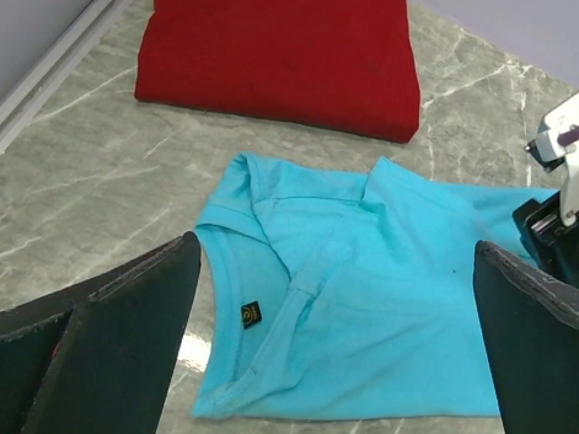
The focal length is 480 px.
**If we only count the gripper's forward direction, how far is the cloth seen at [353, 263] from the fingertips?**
It's 0.141m.

